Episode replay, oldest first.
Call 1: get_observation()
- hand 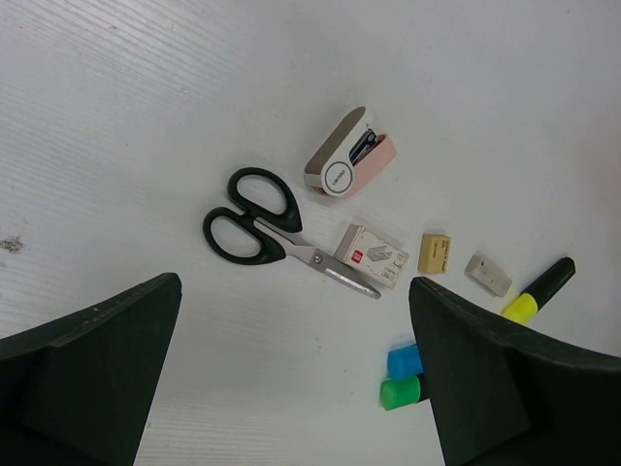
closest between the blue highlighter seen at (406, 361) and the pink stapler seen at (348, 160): the pink stapler
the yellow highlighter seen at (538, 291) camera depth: 0.386 m
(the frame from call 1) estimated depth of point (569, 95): 0.366 m
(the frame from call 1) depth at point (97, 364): 0.092 m
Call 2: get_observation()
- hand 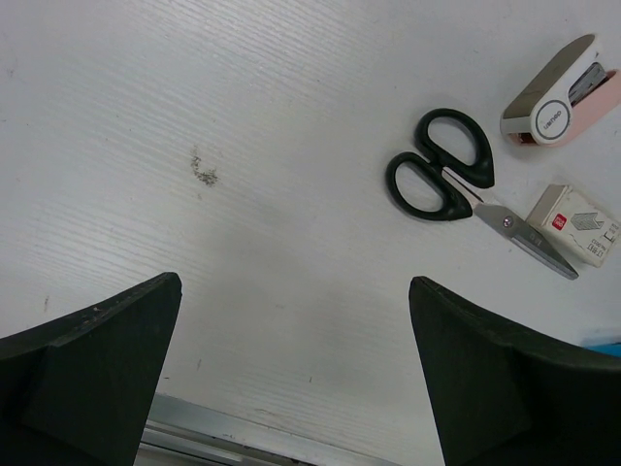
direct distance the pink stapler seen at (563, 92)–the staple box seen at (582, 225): 0.084 m
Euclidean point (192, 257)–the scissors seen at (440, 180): 0.153 m
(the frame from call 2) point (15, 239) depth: 0.206 m
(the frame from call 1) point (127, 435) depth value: 0.108 m
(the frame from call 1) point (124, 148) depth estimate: 0.216 m
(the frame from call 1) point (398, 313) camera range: 0.328 m
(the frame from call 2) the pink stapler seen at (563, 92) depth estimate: 0.202 m
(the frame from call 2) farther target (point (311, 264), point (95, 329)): point (311, 264)
